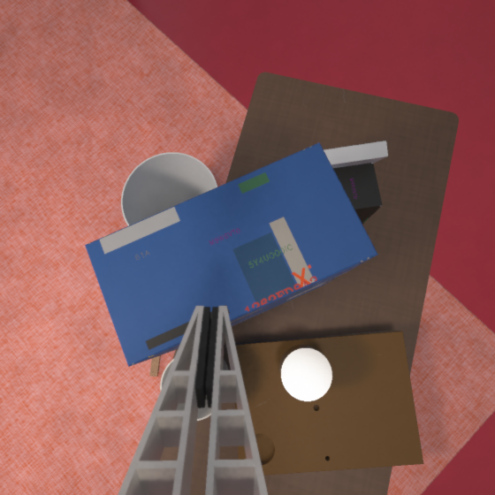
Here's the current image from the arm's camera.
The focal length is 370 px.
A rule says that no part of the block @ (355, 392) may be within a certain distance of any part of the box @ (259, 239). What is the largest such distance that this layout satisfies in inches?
0.7 inches
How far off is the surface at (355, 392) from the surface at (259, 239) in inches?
9.5 inches
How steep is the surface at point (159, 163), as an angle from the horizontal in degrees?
87 deg
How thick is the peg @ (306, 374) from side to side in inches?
1.8 inches
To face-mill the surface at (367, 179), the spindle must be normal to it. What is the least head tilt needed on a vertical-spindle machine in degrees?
0 deg
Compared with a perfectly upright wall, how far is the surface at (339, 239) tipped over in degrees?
90 deg
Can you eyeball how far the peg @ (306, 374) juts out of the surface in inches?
1.7 inches
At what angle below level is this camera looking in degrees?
79 deg
